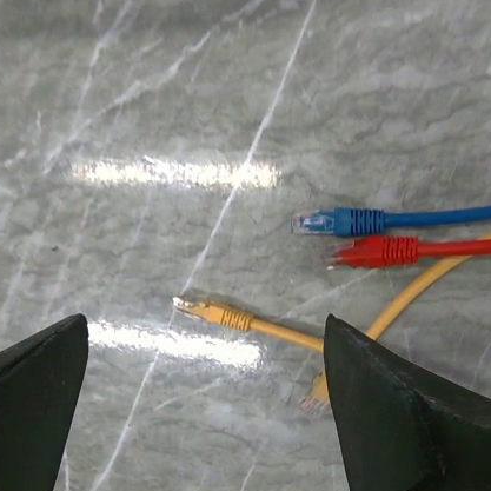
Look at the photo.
fingertip approach offset of the red plug at pixel (x=370, y=251):
5.9 cm
depth reading for the blue plug at pixel (x=334, y=221):
21.6 cm
the blue plug at pixel (x=334, y=221) horizontal side vs hand:
Right
forward gap from the jaw tips along the gripper's pointing direction to the yellow plug at pixel (x=211, y=310):
5.6 cm
required lateral move for the red plug at pixel (x=370, y=251):
Right
